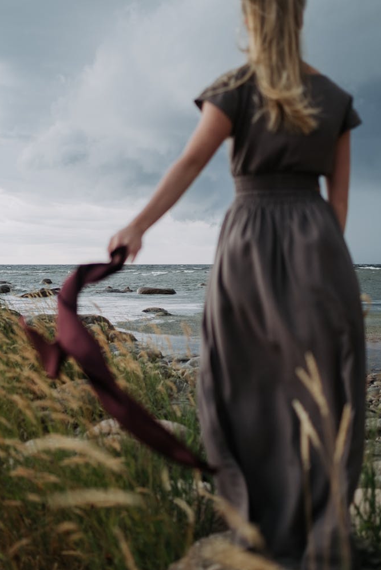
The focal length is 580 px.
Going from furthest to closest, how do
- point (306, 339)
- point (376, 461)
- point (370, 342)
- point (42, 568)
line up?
point (370, 342)
point (376, 461)
point (42, 568)
point (306, 339)

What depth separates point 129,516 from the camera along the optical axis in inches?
93.0

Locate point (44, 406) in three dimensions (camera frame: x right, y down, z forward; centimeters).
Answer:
(-108, 90, 433)

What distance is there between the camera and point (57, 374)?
2.23m

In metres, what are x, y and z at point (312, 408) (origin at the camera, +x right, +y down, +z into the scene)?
(0.43, 0.44, 2.08)

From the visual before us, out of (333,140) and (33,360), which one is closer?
(333,140)

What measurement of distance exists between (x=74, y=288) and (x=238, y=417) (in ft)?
2.58

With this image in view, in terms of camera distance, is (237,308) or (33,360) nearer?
(237,308)

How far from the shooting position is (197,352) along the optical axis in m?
9.80

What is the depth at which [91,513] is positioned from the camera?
2480mm

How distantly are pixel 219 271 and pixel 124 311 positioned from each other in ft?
47.9

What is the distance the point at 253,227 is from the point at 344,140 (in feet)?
1.89

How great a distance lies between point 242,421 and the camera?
2149 millimetres

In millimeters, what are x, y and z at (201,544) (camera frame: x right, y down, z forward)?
(41, 960, 2160)

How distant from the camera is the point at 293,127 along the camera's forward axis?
2.20 m

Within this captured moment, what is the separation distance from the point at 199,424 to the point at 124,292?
23.7 m

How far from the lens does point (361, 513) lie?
260 centimetres

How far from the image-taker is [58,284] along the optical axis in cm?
3741

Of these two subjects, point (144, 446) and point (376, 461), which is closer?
point (144, 446)

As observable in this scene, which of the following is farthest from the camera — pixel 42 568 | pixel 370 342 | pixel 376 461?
pixel 370 342

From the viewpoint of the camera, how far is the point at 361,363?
2137 mm

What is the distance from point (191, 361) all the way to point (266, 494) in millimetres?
5837

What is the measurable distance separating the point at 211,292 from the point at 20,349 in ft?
10.0
